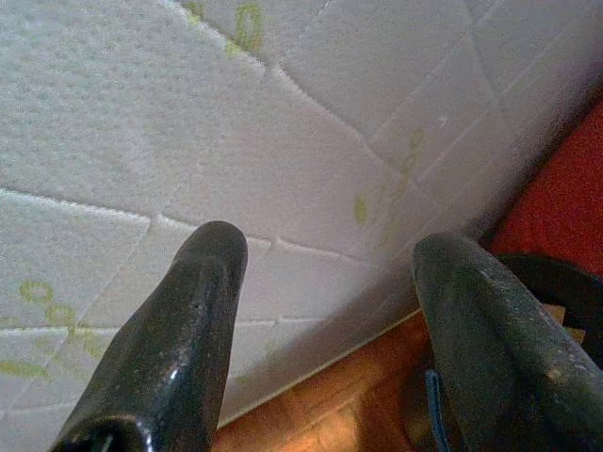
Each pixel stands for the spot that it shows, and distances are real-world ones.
the spot at x=368, y=265 distance from the spot at x=106, y=231	30.3 cm
the spot at x=367, y=143 distance from the spot at x=320, y=274	16.6 cm
the spot at x=528, y=224 distance from the spot at x=439, y=288	50.1 cm
the spot at x=281, y=47 depth from viewpoint	19.6 cm
